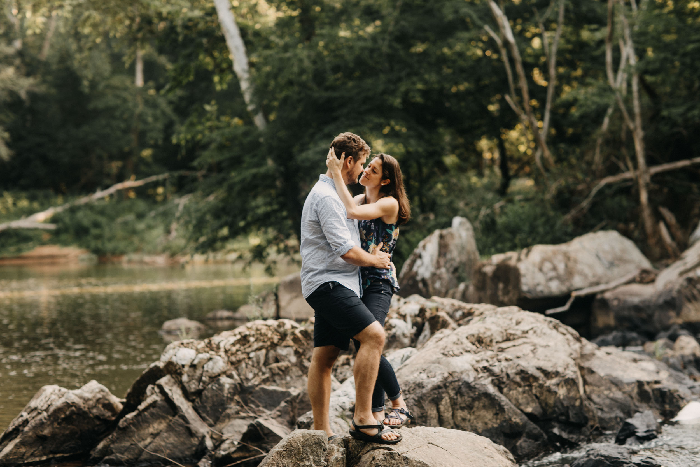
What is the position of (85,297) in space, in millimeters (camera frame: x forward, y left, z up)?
(16266, 7171, -1748)

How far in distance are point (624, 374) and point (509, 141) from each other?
49.6 ft

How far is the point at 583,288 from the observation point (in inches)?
394

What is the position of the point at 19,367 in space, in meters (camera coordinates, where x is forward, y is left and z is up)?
(8.46, 4.67, -1.89)

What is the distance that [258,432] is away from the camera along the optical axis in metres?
5.12

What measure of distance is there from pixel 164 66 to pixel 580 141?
30972 millimetres

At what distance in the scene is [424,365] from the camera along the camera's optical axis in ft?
17.6

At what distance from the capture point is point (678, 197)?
520 inches

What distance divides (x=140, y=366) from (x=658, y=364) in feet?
22.3

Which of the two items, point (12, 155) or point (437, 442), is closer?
point (437, 442)

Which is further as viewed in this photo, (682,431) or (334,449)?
(682,431)

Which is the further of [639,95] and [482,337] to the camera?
[639,95]

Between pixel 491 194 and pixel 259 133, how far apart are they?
5.85 m

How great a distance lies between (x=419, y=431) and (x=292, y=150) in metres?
11.1

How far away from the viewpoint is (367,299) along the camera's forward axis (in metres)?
3.66

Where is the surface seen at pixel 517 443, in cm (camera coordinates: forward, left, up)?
(523, -146, -183)

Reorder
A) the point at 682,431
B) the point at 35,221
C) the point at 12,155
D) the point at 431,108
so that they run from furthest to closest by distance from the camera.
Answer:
the point at 12,155, the point at 35,221, the point at 431,108, the point at 682,431

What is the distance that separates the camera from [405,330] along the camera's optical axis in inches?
267

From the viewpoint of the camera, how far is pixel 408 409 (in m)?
4.98

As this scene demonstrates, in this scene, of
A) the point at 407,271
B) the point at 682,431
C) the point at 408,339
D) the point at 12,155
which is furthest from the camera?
the point at 12,155

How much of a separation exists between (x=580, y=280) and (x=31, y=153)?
38.1m

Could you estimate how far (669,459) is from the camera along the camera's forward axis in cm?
484

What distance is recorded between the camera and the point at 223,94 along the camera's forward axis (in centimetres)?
2289
